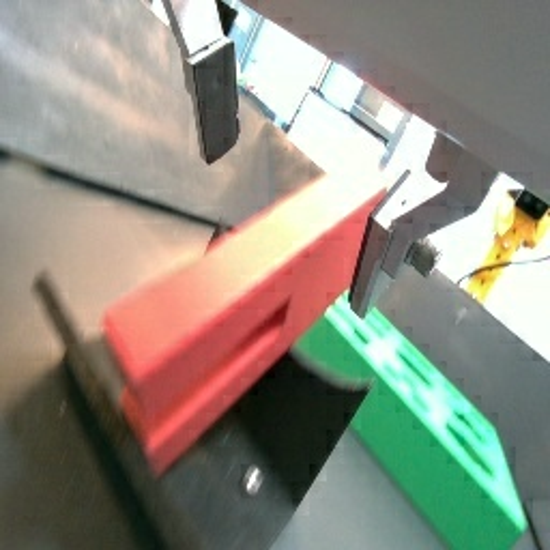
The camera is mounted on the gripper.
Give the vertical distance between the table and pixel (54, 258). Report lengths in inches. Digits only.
0.0
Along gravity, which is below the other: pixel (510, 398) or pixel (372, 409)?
pixel (372, 409)
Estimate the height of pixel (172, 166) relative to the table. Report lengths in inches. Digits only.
1.4
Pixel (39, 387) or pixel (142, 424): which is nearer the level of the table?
pixel (39, 387)
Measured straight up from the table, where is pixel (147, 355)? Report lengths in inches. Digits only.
2.5
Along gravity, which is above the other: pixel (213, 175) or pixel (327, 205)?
pixel (327, 205)
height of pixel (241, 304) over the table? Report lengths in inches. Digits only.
3.2
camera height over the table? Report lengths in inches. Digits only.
4.9
